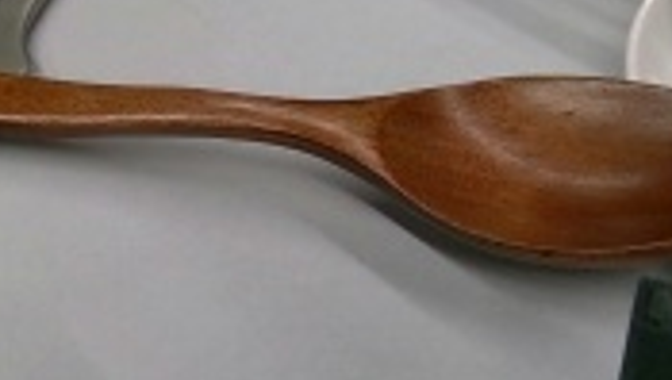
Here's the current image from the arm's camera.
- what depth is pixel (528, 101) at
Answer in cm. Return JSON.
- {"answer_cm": 15.7}
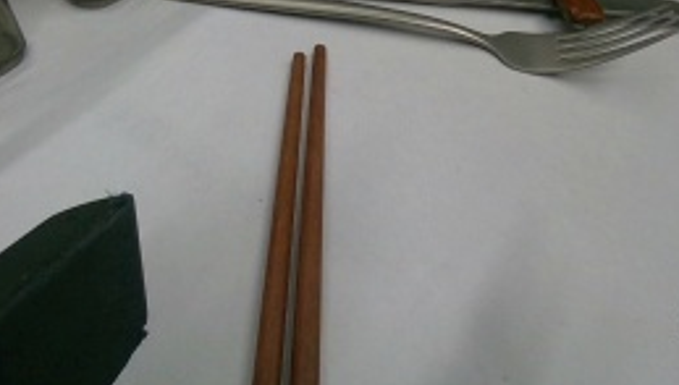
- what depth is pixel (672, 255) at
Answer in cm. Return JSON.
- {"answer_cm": 16.5}
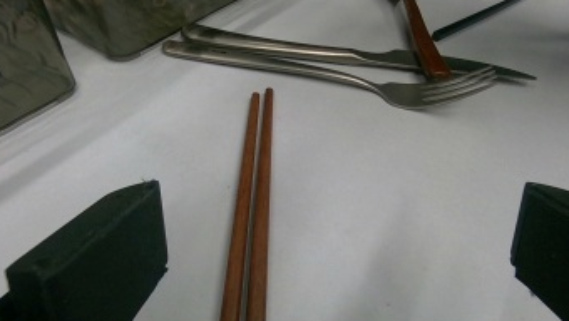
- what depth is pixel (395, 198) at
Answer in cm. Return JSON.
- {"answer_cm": 16.6}
